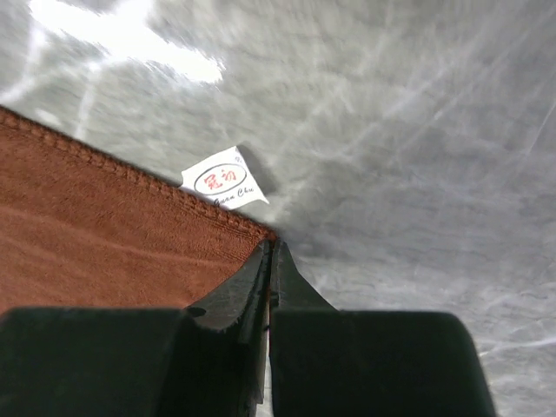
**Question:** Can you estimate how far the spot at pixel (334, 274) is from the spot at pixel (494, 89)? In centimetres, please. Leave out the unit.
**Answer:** 9.6

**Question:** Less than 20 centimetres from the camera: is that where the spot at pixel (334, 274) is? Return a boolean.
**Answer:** True

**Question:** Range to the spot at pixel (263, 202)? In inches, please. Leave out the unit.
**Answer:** 5.4

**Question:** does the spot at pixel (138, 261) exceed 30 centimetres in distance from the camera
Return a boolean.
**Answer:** False

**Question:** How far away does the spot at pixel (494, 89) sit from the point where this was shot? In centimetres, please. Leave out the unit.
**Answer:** 9.9

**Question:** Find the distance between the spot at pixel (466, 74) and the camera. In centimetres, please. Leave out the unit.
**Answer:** 9.8

